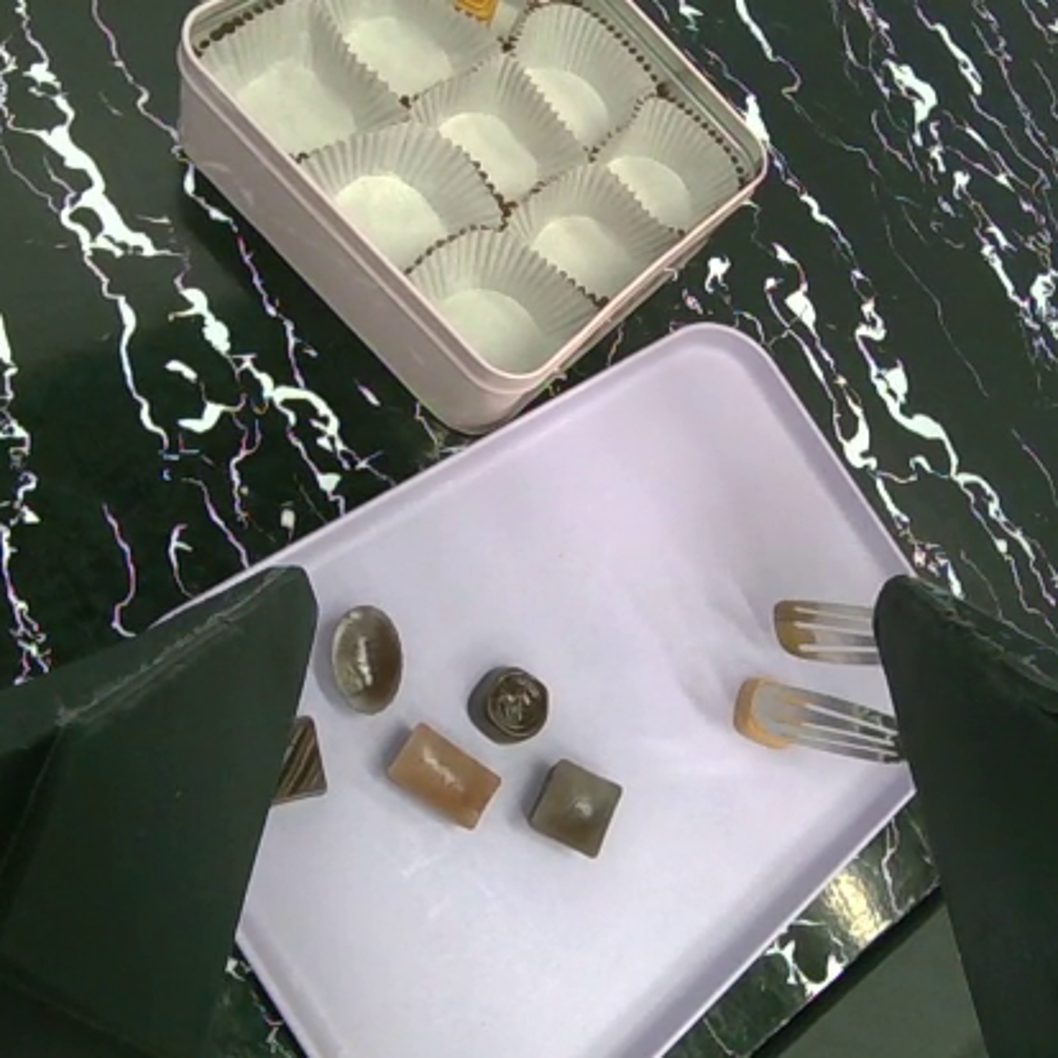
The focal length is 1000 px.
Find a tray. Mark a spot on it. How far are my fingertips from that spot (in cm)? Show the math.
Where the fingertips would meet: pixel (594, 599), depth ≈ 14.9 cm
Tray: pixel (612, 548), depth ≈ 41.0 cm
Ahead = object depth - fingertip depth = 41.0 - 14.9 = 26.1 cm
Right of the fingertips ≈ 0.4 cm
Down from the fingertips ≈ 1.3 cm
Distance = sqrt(ahead^2 + right^2 + down^2) = sqrt(26.1^2 + 0.4^2 + 1.3^2) = 26.1 cm
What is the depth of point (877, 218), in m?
0.537
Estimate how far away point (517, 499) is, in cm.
40.0
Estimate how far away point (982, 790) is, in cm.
11.1
